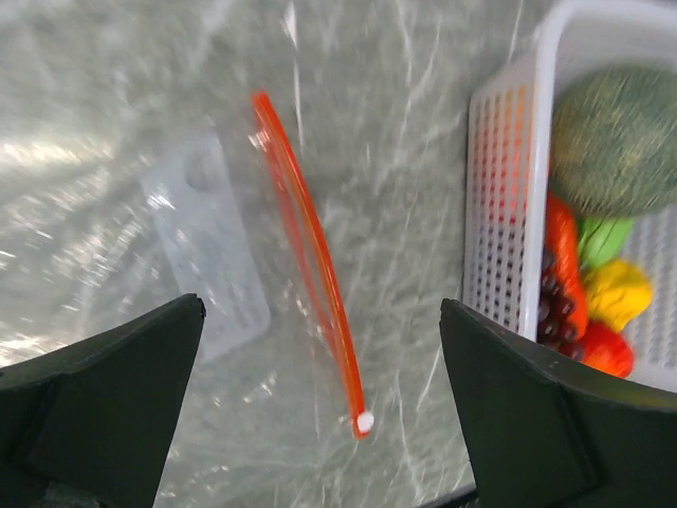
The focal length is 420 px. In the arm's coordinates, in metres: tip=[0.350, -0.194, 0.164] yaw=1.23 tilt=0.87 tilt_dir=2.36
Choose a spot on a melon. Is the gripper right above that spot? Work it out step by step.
Melon: at (615, 119)
Where the gripper would land: (231, 258)
Offset right in the picture ≈ 0.242 m
Offset up in the picture ≈ 0.099 m
Picture right, in the arm's axes = (cos(yaw), sin(yaw)) = (cos(1.23), sin(1.23)) = (0.334, 0.942)
Picture up, in the arm's axes = (-sin(yaw), cos(yaw)) = (-0.942, 0.334)
Move = offset right · picture right + offset up · picture up = 0.242 · (0.334, 0.942) + 0.099 · (-0.942, 0.334) = (-0.012, 0.261) m
Goal = tip + move = (0.350, -0.194) + (-0.012, 0.261) = (0.338, 0.067) m
Distance to move = √((-0.012)² + 0.261²) = 0.261 m
Lined up (within 0.02 m)? 0.261 ≥ 0.02, so no
